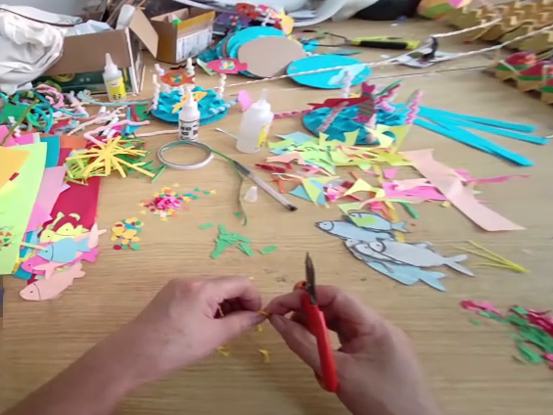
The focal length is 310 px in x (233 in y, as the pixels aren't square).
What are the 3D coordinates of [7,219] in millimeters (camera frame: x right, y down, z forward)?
(-348, 34, 328)

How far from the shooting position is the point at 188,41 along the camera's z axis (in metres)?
0.712

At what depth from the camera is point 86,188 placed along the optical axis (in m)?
0.401

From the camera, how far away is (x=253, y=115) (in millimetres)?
459

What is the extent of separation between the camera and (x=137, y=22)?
0.547 m

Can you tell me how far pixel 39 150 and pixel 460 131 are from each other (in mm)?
647

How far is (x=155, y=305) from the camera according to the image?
233mm

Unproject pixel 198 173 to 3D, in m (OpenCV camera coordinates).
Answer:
(-0.104, -0.064, 0.466)

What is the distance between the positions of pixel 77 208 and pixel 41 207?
0.185 ft

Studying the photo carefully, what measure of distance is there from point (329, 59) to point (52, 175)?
0.660 metres

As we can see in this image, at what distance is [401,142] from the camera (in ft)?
1.867

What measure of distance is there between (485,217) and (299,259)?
21.7cm

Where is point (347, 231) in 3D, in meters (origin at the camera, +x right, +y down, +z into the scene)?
(0.071, 0.034, 0.447)

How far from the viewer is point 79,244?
341 millimetres

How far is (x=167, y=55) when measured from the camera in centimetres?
71.5

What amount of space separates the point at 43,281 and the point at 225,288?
225mm

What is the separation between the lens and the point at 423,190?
51.6 cm
